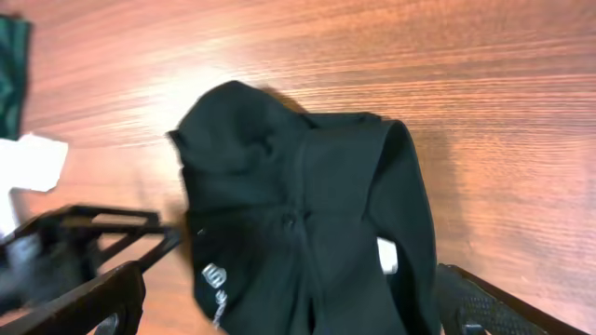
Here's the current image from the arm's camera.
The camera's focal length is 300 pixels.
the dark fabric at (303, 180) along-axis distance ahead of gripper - 16 centimeters
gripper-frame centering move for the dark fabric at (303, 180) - 1 centimeter to the right / 5 centimeters down
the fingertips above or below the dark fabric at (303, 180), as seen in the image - below
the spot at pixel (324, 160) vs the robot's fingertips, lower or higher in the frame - higher
